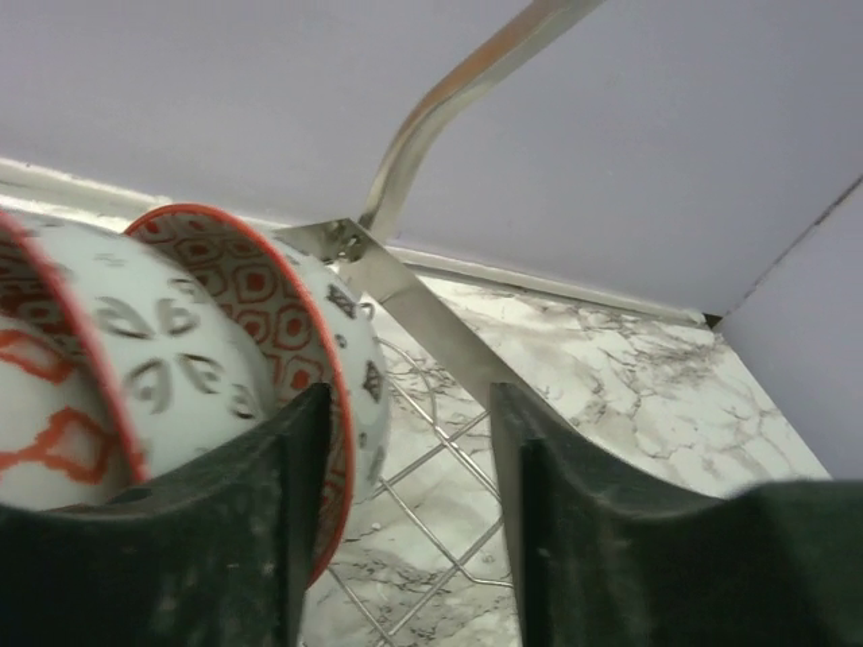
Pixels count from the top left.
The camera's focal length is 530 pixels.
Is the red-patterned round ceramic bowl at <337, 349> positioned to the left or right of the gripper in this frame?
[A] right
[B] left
[B]
